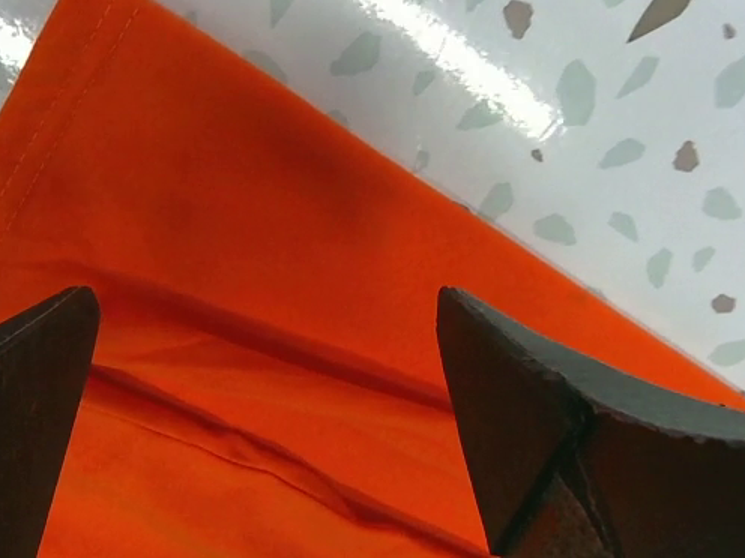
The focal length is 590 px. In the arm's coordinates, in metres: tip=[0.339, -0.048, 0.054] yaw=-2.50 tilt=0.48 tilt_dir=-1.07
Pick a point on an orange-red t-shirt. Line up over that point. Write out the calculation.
Orange-red t-shirt: at (242, 213)
Where the gripper would land: (260, 233)
Offset right in the image: about -0.005 m
Offset up in the image: about 0.006 m
Image right, in the arm's axes = (cos(yaw), sin(yaw)) = (cos(-2.50), sin(-2.50)) = (-0.801, -0.598)
Image up, in the arm's axes = (-sin(yaw), cos(yaw)) = (0.598, -0.801)
Move = offset right * image right + offset up * image up = -0.005 * (-0.801, -0.598) + 0.006 * (0.598, -0.801) = (0.008, -0.002) m
Goal = tip + move = (0.339, -0.048) + (0.008, -0.002) = (0.347, -0.050) m
Distance to move = sqrt(0.008^2 + (-0.002)^2) = 0.008 m
Lined up before the move (within 0.02 m)? 0.008 < 0.02, so yes
